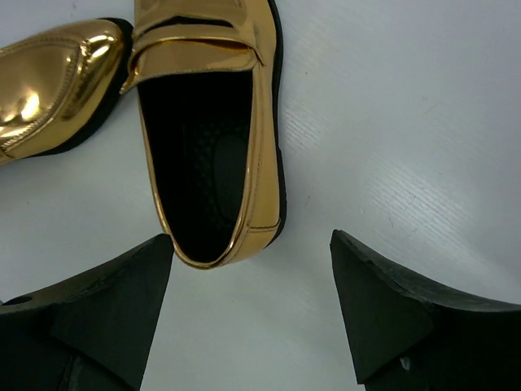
1. how far from the shiny gold pointed shoe at (63, 75) are the gripper tips right now
Tell me briefly.
It measures 19.6 centimeters.
